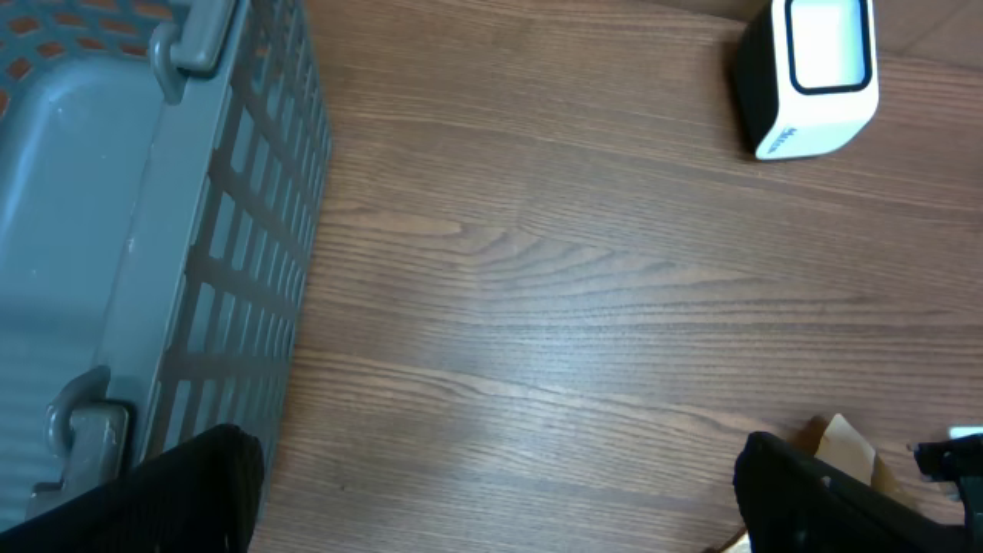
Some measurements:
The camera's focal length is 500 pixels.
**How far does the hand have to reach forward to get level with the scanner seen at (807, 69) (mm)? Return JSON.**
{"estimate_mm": 353}

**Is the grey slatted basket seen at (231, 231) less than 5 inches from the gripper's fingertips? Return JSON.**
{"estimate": false}

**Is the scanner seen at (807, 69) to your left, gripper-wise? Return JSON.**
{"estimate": false}

